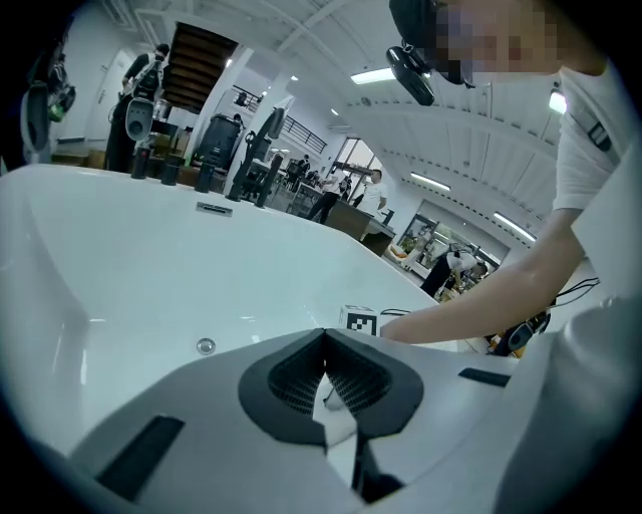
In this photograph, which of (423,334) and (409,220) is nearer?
(423,334)

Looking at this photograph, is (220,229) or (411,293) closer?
(220,229)

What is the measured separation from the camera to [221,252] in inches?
17.82

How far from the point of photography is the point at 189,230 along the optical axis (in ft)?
1.181

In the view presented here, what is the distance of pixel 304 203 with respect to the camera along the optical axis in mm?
3383

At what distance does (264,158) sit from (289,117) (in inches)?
195.57

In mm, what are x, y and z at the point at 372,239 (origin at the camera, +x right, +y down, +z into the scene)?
(637, -233, 1873)

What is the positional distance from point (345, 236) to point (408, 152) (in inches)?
164.90

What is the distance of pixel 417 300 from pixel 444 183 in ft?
15.795

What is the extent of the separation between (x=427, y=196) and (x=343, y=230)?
5.215 meters

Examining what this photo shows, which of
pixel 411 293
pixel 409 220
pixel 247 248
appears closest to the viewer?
pixel 247 248

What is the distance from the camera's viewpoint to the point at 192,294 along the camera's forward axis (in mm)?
425

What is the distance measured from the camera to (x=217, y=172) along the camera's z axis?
7.360ft

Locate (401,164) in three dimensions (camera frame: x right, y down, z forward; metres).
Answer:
(2.511, -2.977, 4.061)

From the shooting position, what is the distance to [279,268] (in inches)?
25.15

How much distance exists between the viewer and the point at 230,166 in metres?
2.388

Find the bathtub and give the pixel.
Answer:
(150,272)

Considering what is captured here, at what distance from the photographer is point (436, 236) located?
15.050ft
